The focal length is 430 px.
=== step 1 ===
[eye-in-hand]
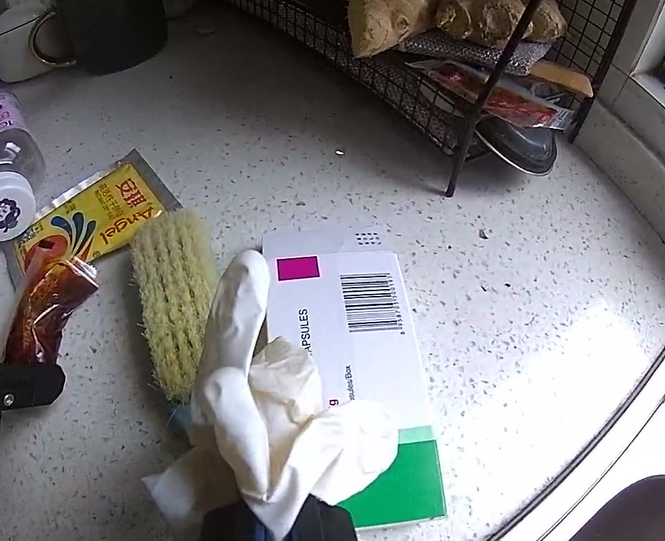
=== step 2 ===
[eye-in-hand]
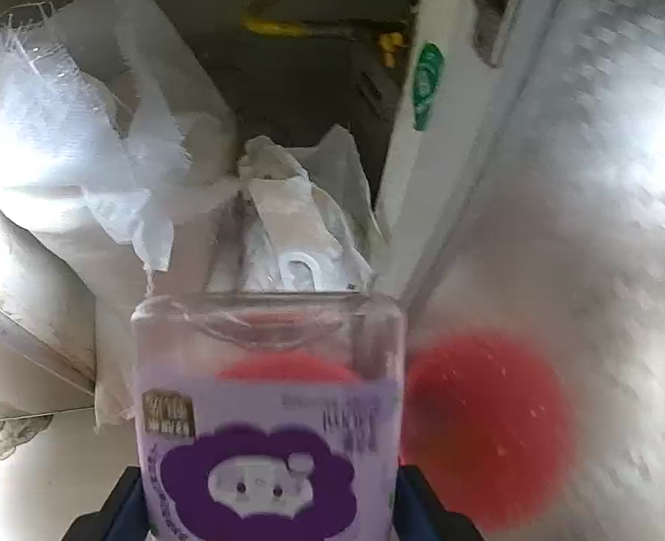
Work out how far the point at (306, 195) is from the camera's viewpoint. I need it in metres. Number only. 0.353
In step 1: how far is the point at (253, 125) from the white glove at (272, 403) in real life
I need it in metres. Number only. 0.212
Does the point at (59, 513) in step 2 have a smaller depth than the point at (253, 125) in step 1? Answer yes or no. No
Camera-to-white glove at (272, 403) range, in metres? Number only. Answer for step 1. 0.106
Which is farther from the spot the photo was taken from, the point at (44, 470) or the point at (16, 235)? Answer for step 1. point at (16, 235)
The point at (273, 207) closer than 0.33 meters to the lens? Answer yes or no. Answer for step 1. Yes
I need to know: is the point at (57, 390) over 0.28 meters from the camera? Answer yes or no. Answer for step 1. No
